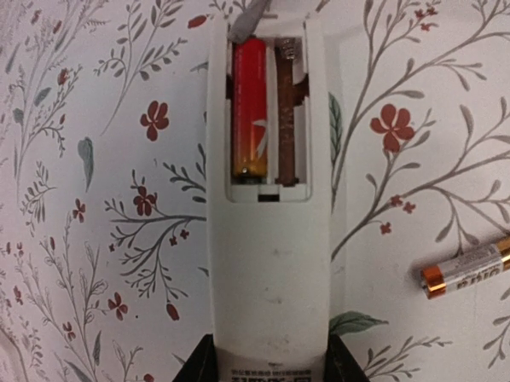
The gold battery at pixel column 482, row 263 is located 7.6 centimetres from the end effector's fingertips.
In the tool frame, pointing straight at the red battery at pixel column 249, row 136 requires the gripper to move up.
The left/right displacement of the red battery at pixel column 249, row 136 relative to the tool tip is 0.6 centimetres left.
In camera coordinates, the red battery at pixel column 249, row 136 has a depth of 8.0 centimetres.
